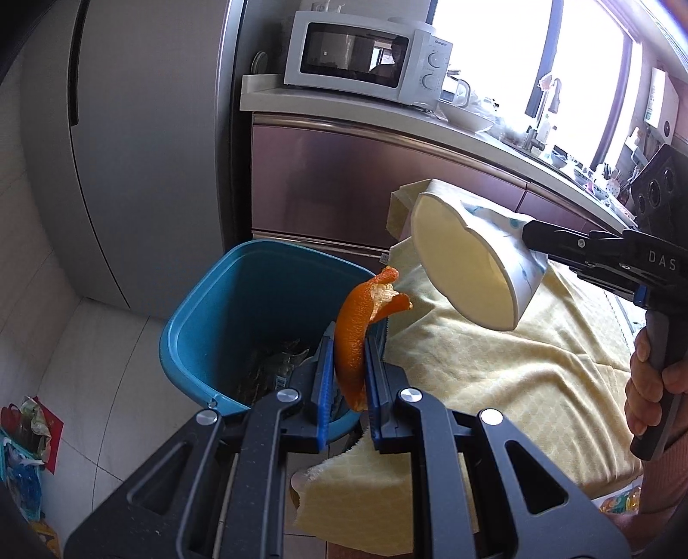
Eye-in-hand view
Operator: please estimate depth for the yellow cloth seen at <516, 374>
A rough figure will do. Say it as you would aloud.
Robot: Six inches.
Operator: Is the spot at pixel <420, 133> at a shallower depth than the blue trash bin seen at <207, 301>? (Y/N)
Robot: N.
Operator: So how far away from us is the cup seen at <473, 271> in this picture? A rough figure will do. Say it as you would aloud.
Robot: Five inches.
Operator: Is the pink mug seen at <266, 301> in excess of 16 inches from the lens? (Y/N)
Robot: Pink mug not found.
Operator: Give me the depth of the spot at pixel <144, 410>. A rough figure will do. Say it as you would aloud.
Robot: Twenty-four inches.
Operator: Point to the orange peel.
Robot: <359, 331>
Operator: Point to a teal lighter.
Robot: Teal lighter not visible.
